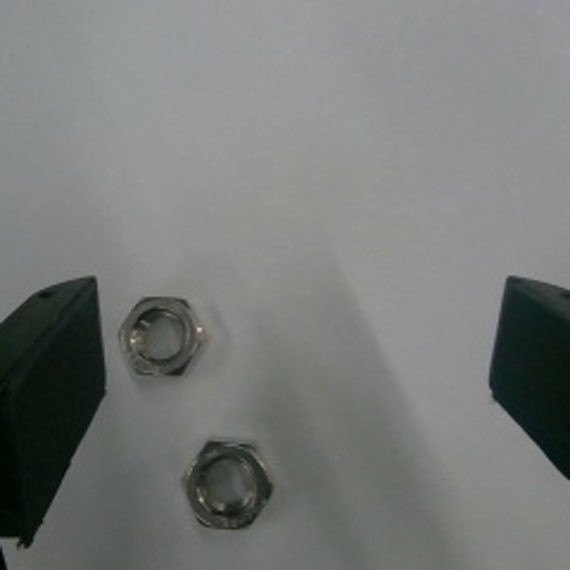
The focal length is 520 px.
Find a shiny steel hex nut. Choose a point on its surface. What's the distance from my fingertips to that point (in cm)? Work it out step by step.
Where the fingertips would meet: pixel (289, 314), depth: about 11.2 cm
Shiny steel hex nut: pixel (226, 480), depth: about 13.6 cm
Ahead = object depth - fingertip depth = 13.6 - 11.2 = 2.4 cm
Right of the fingertips: about -1.5 cm
Down from the fingertips: about 4.5 cm
Distance = sqrt(ahead^2 + right^2 + down^2) = sqrt(2.4^2 + (-1.5)^2 + 4.5^2) = 5.3 cm
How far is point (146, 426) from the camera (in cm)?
14.5
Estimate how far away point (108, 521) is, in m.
0.141
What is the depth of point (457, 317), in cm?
14.8
